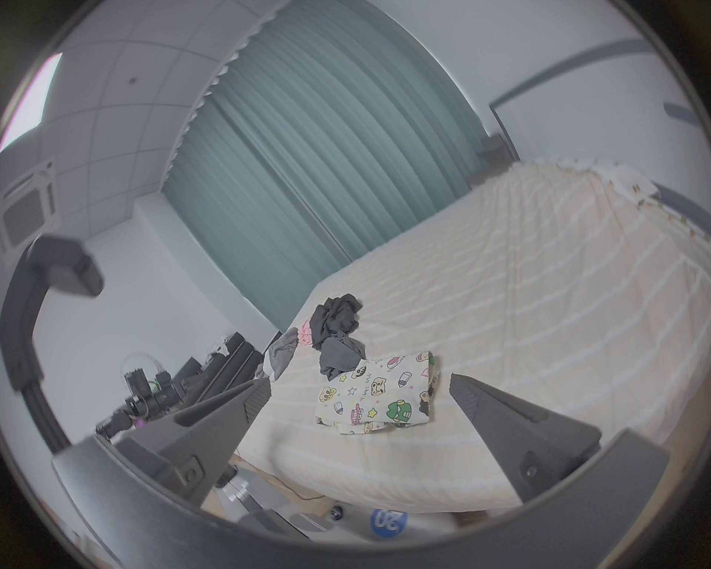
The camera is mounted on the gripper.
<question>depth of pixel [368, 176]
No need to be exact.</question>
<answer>I'd estimate 1.5m.</answer>
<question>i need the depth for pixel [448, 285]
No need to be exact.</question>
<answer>0.6m from the camera.</answer>
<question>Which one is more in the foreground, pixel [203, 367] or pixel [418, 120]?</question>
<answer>I'd say pixel [418, 120].</answer>
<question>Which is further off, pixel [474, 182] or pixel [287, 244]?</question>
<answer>Pixel [287, 244] is deeper.</answer>
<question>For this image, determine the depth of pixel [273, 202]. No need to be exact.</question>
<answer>The camera is 1.7m from pixel [273, 202].</answer>
